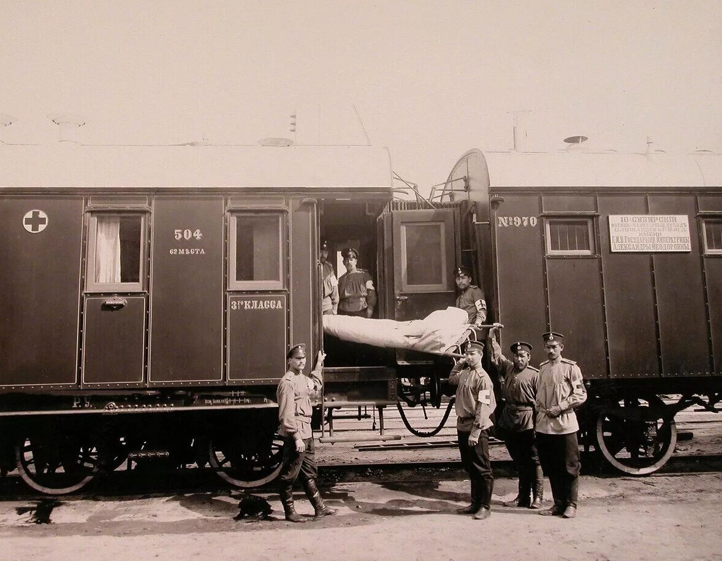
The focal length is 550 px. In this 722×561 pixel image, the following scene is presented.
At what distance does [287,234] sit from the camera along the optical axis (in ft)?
20.8

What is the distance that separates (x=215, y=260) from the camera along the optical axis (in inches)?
245

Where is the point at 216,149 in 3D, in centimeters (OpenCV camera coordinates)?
(-170, -155, 643)

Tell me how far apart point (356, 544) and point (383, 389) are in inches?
78.4

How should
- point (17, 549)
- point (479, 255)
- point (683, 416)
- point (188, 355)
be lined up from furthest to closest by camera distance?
point (683, 416) > point (479, 255) > point (188, 355) > point (17, 549)

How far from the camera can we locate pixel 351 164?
6.49 m

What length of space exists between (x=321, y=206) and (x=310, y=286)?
3.31ft

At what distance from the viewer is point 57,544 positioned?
199 inches

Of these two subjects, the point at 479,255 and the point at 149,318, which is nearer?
the point at 149,318

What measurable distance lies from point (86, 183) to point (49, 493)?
3.62 meters

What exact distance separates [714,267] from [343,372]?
4.86 m

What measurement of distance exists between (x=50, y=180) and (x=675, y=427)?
822cm

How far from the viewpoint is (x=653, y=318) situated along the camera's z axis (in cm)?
681

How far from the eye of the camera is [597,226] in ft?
22.9

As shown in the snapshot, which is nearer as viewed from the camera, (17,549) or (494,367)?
(17,549)

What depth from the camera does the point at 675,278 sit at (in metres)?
6.90

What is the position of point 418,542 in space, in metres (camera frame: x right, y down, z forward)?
(0.52, 2.39, 4.95)

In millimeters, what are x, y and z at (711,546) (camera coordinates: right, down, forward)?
(3178, 2418, 4966)

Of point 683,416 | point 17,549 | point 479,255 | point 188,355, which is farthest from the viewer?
point 683,416

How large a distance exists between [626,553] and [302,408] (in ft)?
10.6

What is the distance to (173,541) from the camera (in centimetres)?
507

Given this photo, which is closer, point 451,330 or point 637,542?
point 637,542

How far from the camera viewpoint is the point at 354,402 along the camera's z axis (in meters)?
6.45
